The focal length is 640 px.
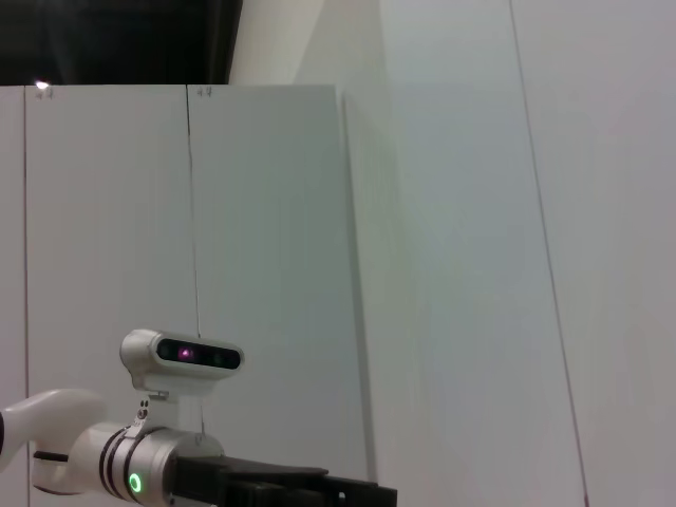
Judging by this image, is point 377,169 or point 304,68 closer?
point 377,169

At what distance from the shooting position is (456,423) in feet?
3.056

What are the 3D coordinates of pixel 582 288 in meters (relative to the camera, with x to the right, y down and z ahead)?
(0.234, 0.032, 0.635)

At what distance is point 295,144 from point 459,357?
2.464 ft

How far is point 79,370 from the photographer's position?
52.78 inches

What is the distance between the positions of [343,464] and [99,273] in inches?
26.02

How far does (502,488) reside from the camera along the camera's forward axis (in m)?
0.816

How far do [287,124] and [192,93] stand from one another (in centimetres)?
22.8

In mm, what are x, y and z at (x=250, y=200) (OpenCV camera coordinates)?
(-213, -128, 1442)

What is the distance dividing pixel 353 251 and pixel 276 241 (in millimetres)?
175

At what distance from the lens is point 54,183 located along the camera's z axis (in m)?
1.406

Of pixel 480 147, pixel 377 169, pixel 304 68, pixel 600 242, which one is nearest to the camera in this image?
pixel 600 242

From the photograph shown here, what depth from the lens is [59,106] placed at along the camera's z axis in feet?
4.730

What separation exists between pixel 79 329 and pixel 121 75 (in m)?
3.301

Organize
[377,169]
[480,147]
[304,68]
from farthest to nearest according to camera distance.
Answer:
[304,68], [377,169], [480,147]

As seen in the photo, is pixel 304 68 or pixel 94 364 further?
pixel 304 68

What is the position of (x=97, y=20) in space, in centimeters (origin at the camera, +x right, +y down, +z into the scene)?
(-150.8, -144.1, 393.8)

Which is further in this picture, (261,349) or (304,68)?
(304,68)

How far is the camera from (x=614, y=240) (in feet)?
1.924

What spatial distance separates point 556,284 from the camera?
67.7 centimetres

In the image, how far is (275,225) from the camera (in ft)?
4.708

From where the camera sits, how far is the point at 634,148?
1.822 ft

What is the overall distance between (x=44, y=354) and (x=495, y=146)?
1038 mm
